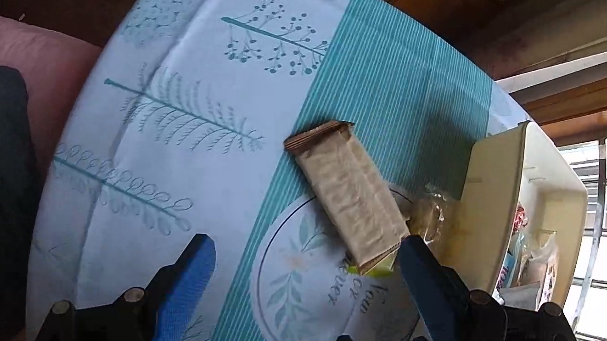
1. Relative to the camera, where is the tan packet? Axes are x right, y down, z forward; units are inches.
(1.4, 0.6, 9.1)
